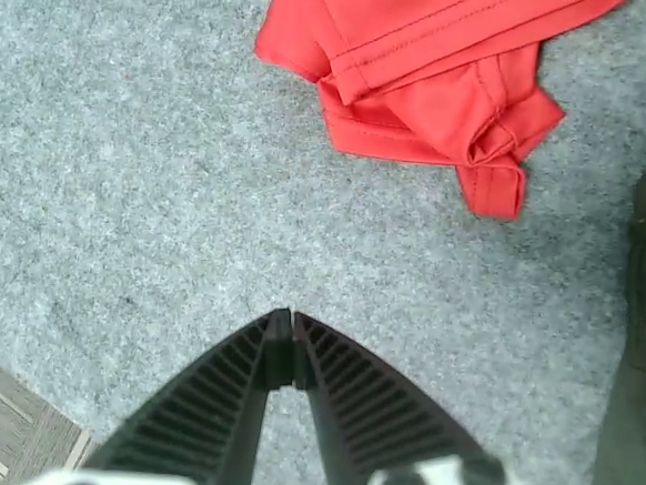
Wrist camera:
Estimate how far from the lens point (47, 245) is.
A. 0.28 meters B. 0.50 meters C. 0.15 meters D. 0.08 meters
A
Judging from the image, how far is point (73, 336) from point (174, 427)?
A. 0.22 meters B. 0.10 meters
A
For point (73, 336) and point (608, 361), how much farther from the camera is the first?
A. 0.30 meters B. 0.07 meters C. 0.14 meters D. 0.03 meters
B
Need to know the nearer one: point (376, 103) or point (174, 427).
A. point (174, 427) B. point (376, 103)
A
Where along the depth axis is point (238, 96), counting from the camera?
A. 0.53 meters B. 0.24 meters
B
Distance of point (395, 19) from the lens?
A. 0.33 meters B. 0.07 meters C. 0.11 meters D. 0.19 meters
D
